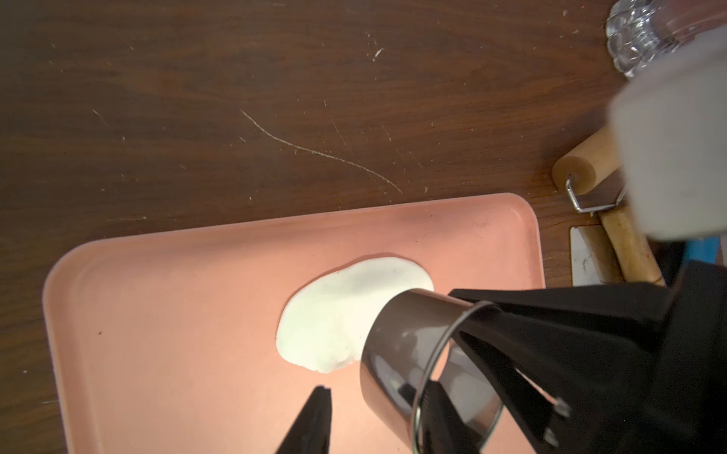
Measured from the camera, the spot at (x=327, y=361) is 20.8 cm away.
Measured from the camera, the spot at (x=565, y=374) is 8.6 cm away.
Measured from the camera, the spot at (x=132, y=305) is 17.7 cm away.
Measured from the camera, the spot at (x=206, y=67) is 19.4 cm away.
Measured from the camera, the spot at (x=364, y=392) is 12.0 cm away.
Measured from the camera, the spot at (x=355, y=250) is 21.8 cm away.
